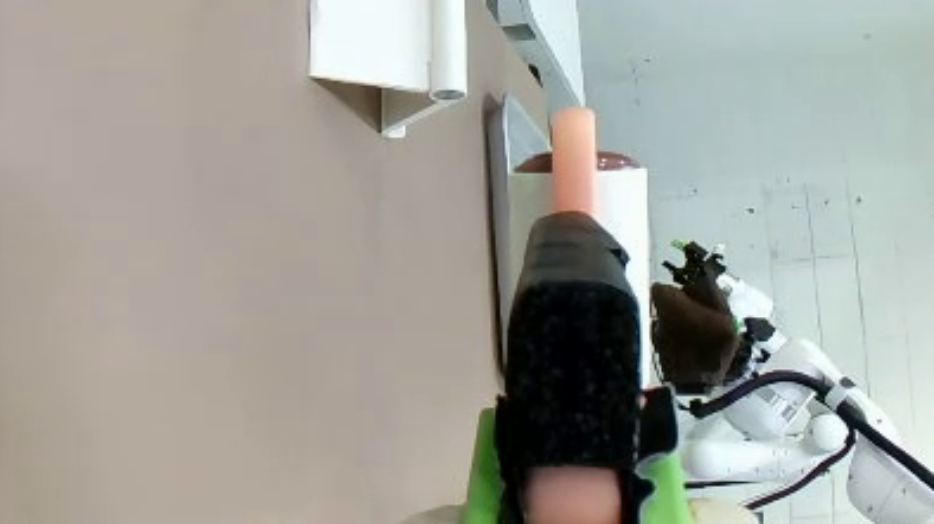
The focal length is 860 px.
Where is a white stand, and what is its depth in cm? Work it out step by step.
Position in the image: (382, 10)
Edges: (312, 37), (466, 42)
Apparent size = √((466 − 312)² + (42 − 37)²) = 154 px
Real size ≈ 10.7 cm
Distance from the camera = focal length × real size ÷ apparent size = 860 × 10.7 ÷ 154 = 59.8 cm
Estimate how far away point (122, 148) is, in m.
0.355
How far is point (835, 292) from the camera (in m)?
3.833
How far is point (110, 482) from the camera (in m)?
0.315
